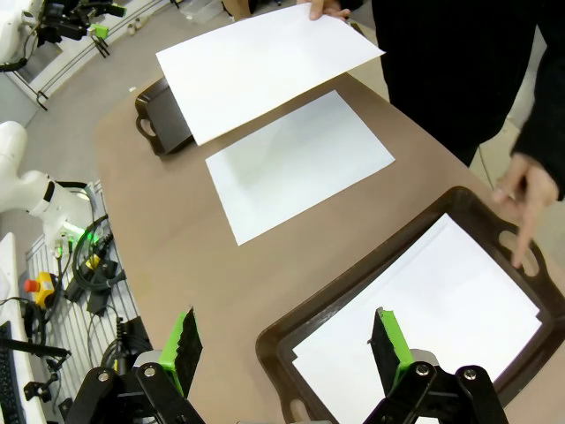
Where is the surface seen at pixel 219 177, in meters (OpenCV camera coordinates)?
(-0.122, -0.080, 0.585)

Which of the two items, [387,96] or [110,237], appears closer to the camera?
[110,237]

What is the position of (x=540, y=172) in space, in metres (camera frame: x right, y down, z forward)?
(0.295, -0.056, 0.280)

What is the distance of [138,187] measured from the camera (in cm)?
64.1

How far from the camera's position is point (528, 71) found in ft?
4.761

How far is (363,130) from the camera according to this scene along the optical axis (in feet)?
1.784

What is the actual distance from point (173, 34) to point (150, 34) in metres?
0.477

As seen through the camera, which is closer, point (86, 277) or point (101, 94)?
point (86, 277)

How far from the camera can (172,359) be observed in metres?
0.101

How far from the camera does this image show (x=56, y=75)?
317.0 centimetres

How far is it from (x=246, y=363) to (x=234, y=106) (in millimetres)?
354

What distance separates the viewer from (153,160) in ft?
2.170

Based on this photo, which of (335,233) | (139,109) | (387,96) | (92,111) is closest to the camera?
(335,233)

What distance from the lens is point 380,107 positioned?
0.558 m

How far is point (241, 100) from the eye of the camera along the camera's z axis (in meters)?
0.382

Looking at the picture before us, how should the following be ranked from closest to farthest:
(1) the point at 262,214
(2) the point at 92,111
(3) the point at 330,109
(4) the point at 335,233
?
(4) the point at 335,233 → (1) the point at 262,214 → (3) the point at 330,109 → (2) the point at 92,111

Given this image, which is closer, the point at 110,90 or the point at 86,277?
the point at 86,277

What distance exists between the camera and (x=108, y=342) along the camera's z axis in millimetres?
658

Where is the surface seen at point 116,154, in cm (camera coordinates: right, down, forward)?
(-42.5, -16.9, 71.8)

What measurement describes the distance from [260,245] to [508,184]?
1.208 ft

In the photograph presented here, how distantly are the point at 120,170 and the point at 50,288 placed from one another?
42.6 centimetres

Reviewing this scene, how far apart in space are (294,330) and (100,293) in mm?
556

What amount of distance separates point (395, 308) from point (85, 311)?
0.762 metres
